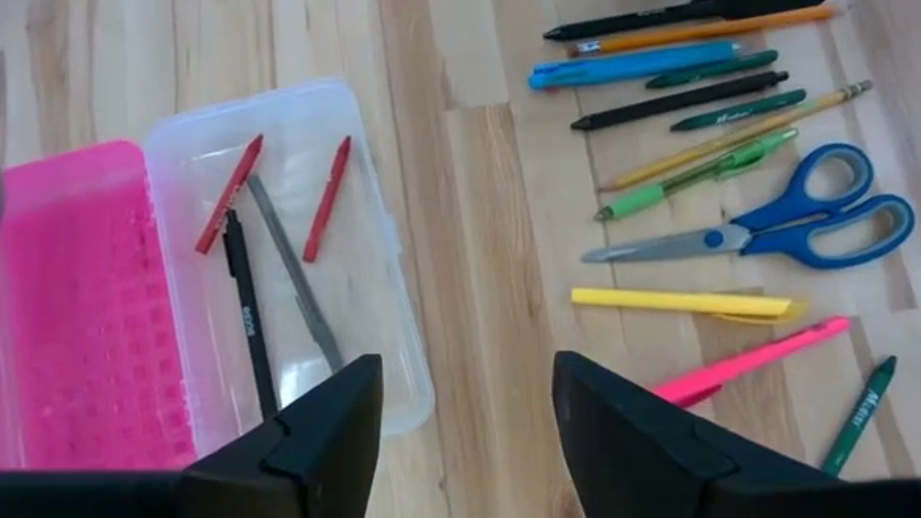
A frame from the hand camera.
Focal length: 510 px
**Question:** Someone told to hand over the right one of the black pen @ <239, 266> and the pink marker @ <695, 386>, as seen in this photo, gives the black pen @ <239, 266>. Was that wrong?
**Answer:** Yes

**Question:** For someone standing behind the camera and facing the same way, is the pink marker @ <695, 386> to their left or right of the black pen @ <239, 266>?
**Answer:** Right

